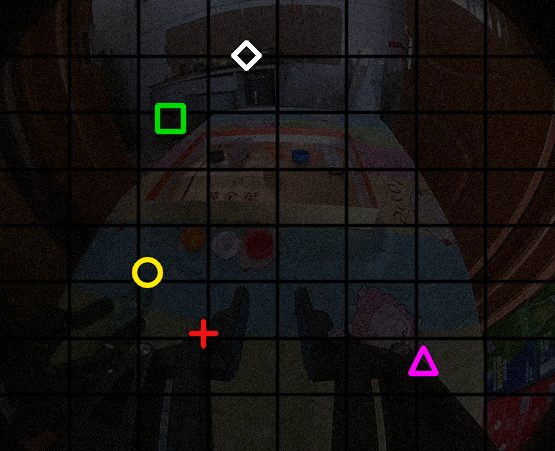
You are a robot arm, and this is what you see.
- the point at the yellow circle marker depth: 21.4cm.
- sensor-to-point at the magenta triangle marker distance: 13.5cm.
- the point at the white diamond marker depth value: 117.9cm.
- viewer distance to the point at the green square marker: 170.6cm.
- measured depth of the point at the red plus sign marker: 7.7cm.
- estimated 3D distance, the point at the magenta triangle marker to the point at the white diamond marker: 185.2cm.
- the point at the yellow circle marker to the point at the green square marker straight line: 211.4cm.
